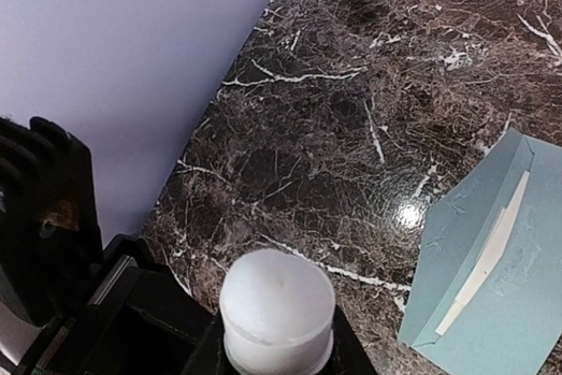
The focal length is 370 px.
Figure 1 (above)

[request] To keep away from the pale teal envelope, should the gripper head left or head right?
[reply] left
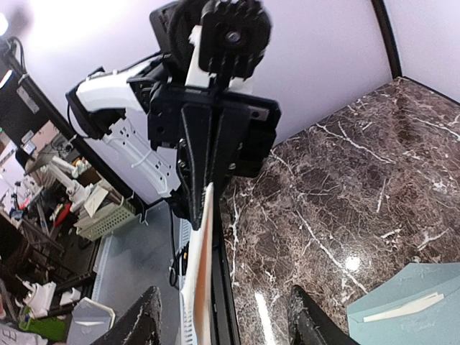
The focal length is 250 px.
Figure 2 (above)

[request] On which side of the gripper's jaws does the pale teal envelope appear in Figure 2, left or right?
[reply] right
